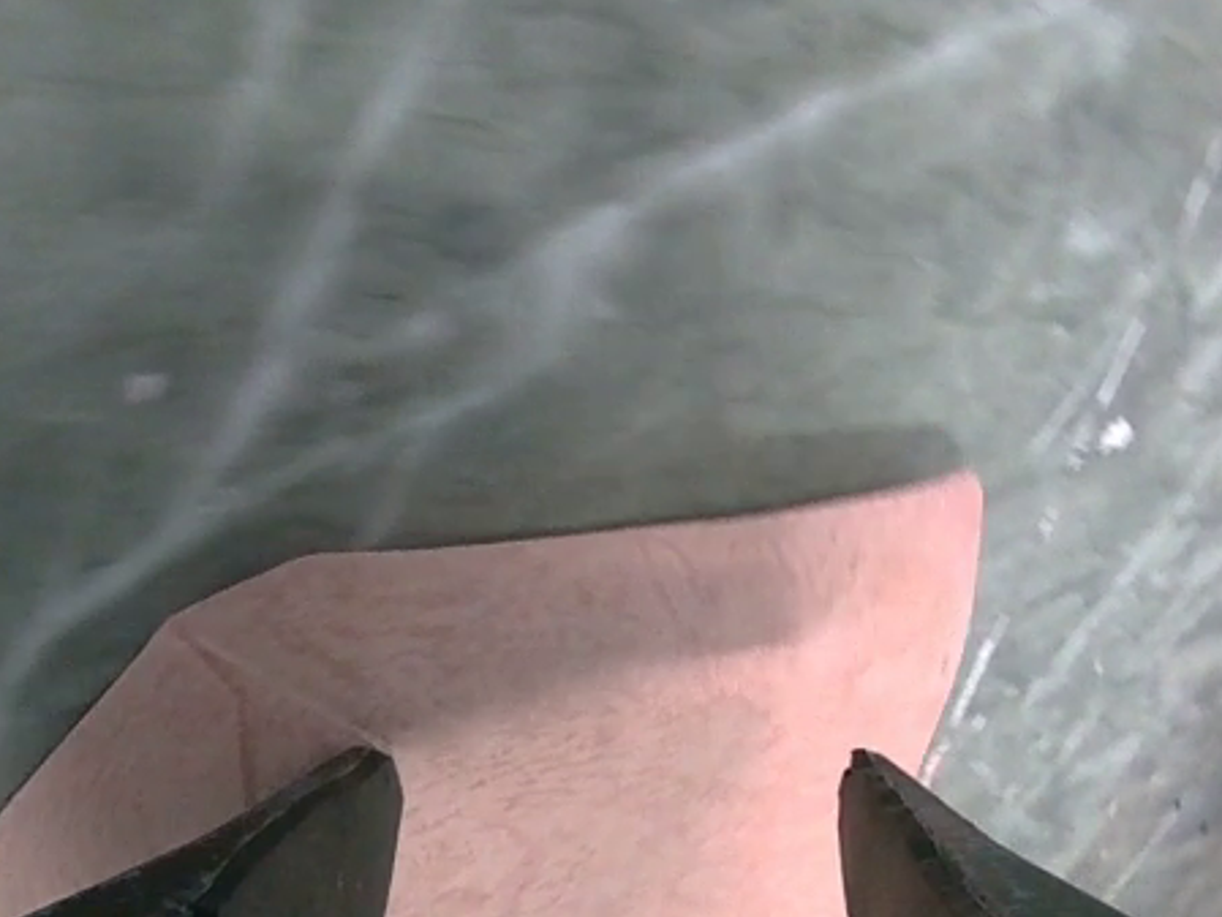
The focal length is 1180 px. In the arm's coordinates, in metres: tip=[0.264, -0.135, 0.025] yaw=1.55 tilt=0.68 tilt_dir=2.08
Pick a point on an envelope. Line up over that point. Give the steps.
Envelope: pixel (616, 689)
Where the gripper would land: (547, 706)
Error right in the image ~ 0.011 m
Error up in the image ~ -0.001 m
Image right, in the arm's axes = (cos(yaw), sin(yaw)) = (cos(1.55), sin(1.55)) = (0.021, 1.000)
Image up, in the arm's axes = (-sin(yaw), cos(yaw)) = (-1.000, 0.021)
Move = error right * image right + error up * image up = 0.011 * (0.021, 1.000) + (-0.001) * (-1.000, 0.021) = (0.001, 0.011) m
New position = tip + move = (0.264, -0.135) + (0.001, 0.011) = (0.265, -0.124) m
Distance to move = sqrt(0.001**2 + 0.011**2) = 0.011 m
Lined up already (within 0.02 m)? 0.011 < 0.02, so yes
